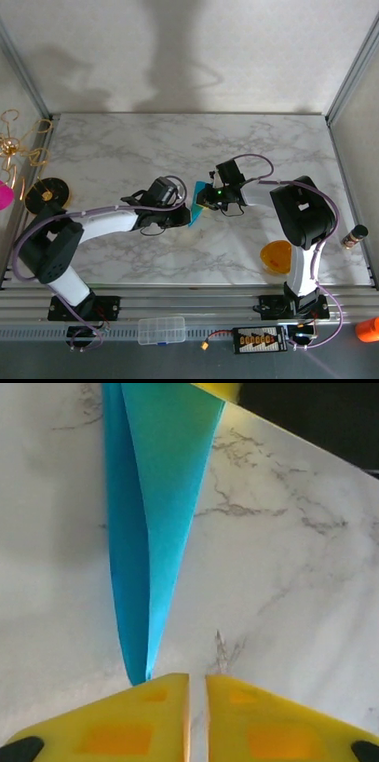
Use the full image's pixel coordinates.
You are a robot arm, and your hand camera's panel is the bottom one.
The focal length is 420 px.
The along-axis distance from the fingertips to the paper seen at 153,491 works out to 0.04m.
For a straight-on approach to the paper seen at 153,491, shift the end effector 0.01m left and 0.03m up.
